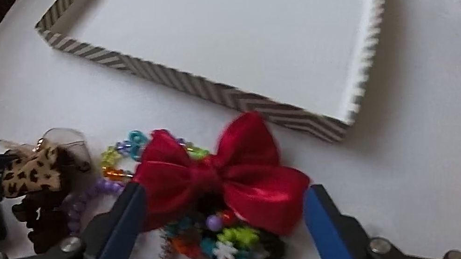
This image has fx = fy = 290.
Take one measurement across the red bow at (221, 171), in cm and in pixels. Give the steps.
Actual size ≈ 10.3 cm
Edge pixels: (137, 168), (305, 175)
Size in the image = √((305 − 137)² + (175 − 168)²) = 168 px
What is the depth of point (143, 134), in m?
0.216
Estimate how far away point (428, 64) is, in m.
0.203
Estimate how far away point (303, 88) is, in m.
0.212
